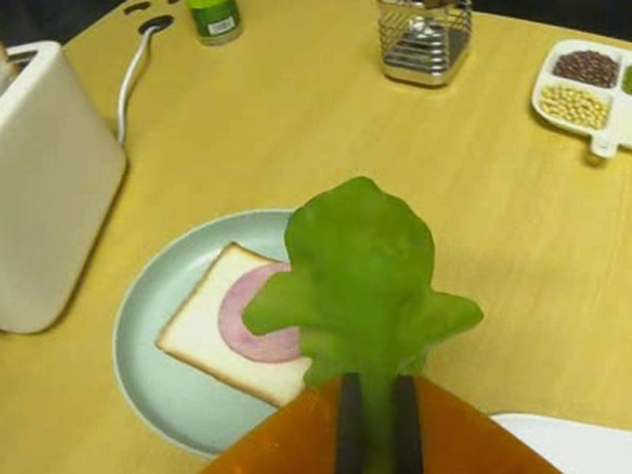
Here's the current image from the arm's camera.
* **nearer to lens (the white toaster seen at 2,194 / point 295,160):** The white toaster seen at 2,194
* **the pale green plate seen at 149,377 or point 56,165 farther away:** Point 56,165
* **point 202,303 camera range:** 35 centimetres
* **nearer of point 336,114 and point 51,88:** Point 51,88
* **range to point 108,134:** 45 centimetres
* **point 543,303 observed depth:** 34 centimetres
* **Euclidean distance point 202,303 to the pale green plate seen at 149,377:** 7 centimetres
